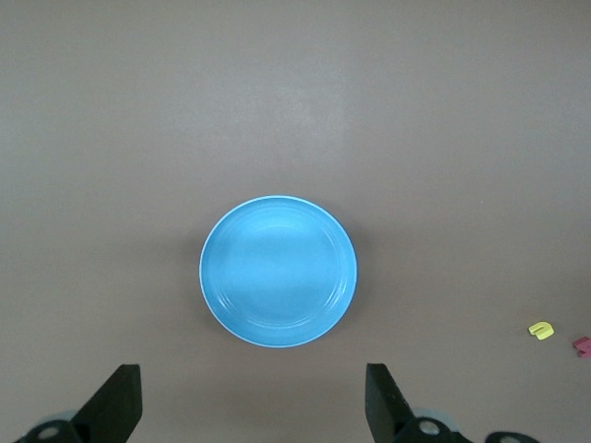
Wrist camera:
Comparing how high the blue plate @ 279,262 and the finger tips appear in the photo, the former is higher.
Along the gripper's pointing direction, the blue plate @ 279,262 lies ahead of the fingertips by 33.6 cm.
